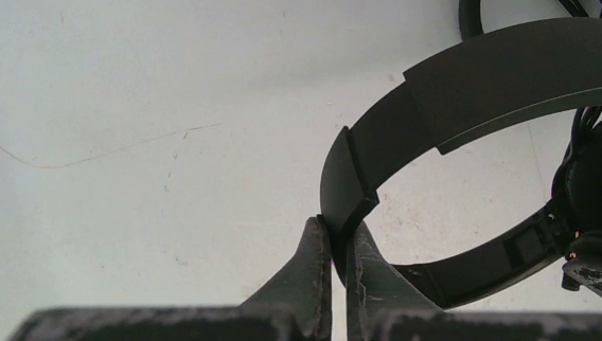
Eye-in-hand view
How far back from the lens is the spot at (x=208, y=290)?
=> 39.2 cm
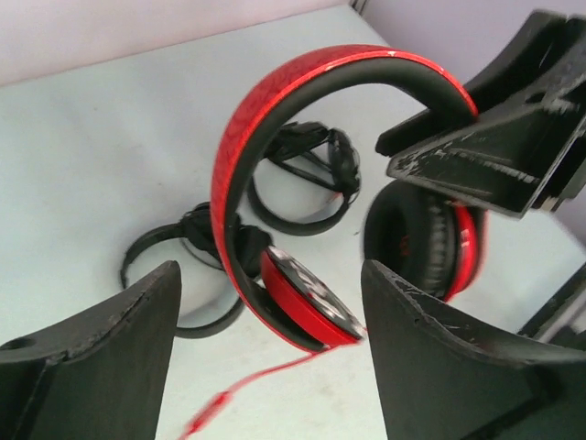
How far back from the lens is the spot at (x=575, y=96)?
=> 19.8 cm
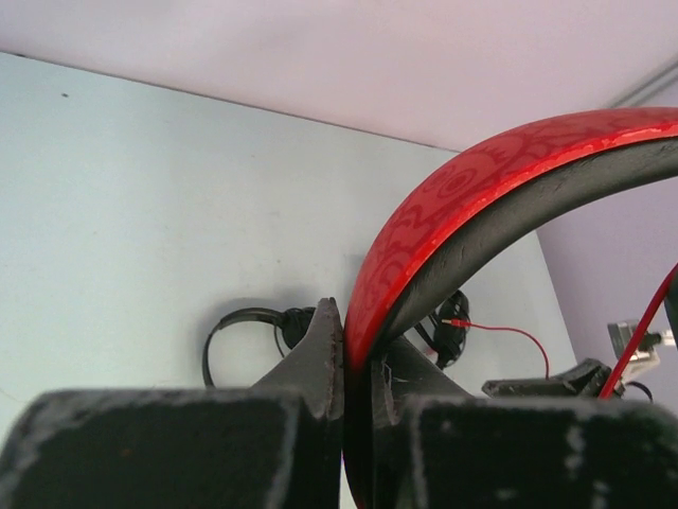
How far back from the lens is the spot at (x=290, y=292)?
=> 61.0 cm
